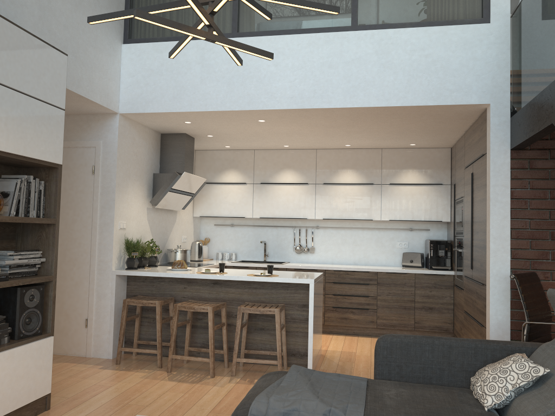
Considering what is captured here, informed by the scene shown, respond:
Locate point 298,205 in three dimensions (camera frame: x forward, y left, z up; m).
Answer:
(6.47, -0.29, 0.04)

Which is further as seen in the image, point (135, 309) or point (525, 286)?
point (135, 309)

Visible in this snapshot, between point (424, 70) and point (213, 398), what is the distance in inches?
127

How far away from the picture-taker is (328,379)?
2703 mm

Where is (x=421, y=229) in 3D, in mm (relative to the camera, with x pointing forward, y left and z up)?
(6399, -1923, -285)

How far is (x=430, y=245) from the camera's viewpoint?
19.6ft

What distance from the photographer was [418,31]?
4.24m

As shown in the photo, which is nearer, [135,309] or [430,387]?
[430,387]

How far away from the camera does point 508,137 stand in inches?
159

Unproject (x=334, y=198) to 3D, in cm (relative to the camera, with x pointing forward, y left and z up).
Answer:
(638, -75, 13)

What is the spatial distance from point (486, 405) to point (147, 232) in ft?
13.1

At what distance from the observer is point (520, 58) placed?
3.94 metres

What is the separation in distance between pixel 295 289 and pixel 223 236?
8.67 ft

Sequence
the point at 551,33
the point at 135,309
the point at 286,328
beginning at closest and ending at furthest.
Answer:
the point at 551,33 → the point at 286,328 → the point at 135,309

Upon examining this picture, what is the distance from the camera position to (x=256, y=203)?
6583mm

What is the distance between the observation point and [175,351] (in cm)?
470

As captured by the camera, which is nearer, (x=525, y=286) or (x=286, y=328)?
(x=525, y=286)

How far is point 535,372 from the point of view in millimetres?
2376

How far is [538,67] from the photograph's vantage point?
3.50 meters

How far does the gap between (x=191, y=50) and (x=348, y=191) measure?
278cm

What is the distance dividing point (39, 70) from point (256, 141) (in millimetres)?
3161

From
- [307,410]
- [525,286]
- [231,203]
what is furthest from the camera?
[231,203]

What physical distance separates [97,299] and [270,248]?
107 inches
